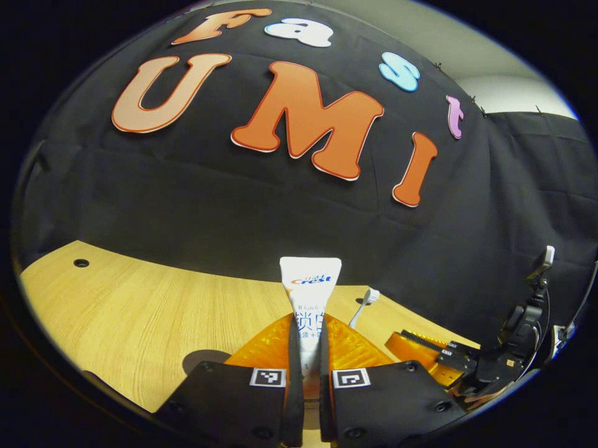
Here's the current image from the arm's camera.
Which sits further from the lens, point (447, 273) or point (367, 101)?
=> point (447, 273)
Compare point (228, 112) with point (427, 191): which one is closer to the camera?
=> point (228, 112)
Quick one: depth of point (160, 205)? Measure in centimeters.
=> 41.6
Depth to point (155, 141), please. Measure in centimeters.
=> 35.7
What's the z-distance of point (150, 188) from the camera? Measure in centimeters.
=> 39.3
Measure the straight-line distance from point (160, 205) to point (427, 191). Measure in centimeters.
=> 90.9
